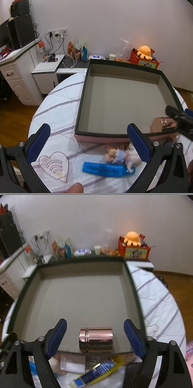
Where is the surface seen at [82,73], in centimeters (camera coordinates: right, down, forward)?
(-5.1, -8.1, 32.4)

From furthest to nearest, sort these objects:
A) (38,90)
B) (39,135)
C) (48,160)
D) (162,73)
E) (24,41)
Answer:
(38,90), (24,41), (162,73), (48,160), (39,135)

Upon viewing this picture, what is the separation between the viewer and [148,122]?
20.9cm

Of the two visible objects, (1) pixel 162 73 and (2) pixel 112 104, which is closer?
(2) pixel 112 104

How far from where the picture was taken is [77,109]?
0.737ft

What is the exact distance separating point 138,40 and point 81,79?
3.412ft

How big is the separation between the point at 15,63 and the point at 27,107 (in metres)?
0.696

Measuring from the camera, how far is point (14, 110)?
0.945 m

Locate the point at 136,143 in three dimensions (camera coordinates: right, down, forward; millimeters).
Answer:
(44, 50, 83)

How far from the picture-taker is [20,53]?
56.5cm

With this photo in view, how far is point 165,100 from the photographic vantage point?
0.260 meters

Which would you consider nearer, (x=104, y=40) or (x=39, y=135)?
(x=39, y=135)

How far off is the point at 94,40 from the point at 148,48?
634 millimetres

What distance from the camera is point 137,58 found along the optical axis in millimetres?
866

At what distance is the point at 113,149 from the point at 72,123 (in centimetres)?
11.1

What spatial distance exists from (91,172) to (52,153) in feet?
0.289

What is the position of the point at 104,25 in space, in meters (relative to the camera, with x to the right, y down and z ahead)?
(0.105, -0.784, 0.797)

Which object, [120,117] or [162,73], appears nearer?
[120,117]

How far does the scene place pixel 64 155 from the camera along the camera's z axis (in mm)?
149

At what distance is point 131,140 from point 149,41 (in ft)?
4.128

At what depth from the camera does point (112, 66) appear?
29.8 centimetres

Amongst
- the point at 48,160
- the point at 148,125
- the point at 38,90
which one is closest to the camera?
the point at 48,160

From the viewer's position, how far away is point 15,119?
863mm
